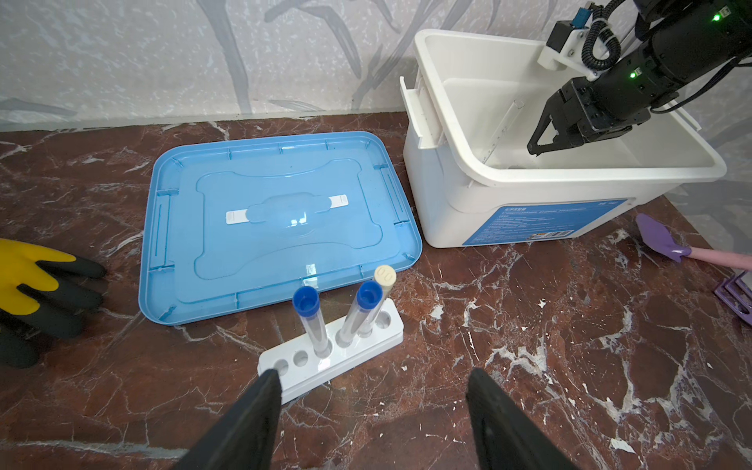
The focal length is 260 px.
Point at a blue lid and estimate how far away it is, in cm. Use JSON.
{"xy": [272, 216], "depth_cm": 36.5}
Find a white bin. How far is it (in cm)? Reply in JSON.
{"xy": [521, 196], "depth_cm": 27.4}
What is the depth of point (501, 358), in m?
0.327
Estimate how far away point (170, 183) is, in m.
0.363
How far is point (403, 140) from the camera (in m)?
0.487
